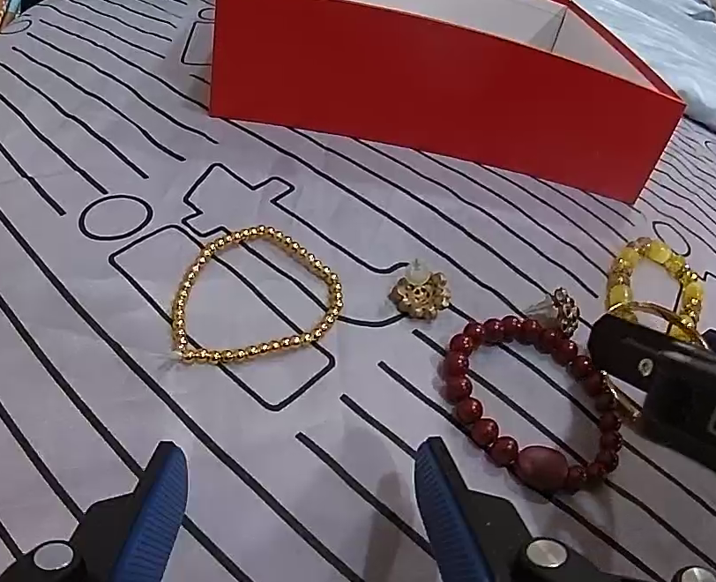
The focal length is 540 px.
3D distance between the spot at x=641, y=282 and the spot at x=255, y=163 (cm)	17.5
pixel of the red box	x=430, y=107
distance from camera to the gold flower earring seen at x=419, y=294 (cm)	17.7
